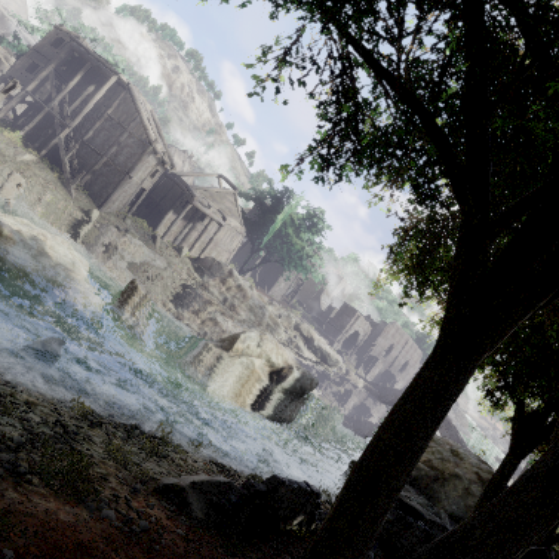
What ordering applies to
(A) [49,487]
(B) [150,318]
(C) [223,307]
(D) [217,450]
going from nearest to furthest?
(A) [49,487], (D) [217,450], (B) [150,318], (C) [223,307]

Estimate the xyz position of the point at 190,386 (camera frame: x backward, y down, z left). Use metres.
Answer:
(-21.44, 4.58, 3.88)

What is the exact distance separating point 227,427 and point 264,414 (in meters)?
7.25

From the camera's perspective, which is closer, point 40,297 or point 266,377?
point 40,297

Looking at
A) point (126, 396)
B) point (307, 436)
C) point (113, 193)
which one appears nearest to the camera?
point (126, 396)

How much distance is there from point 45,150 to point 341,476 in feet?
98.3

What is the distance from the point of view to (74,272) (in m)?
19.0

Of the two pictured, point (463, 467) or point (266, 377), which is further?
point (266, 377)

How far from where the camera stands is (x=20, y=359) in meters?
11.1

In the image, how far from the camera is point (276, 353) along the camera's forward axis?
24.8 meters

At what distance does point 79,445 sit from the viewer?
7.91m

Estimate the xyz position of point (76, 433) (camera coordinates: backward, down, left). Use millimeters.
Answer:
(-8312, 2550, 3407)

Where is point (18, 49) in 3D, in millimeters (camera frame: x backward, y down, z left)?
(-40818, -20743, 23466)

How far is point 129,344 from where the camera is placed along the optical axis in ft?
67.6

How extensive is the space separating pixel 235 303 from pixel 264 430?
70.2 feet

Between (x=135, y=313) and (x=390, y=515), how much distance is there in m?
14.7

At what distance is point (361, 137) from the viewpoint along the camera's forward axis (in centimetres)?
477

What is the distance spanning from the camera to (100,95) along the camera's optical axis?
34943mm

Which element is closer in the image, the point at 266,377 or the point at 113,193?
the point at 266,377

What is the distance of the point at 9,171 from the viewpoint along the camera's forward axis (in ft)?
96.4

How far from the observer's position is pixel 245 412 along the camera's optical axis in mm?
23228

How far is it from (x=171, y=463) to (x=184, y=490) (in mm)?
2079

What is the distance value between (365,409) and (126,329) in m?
38.9
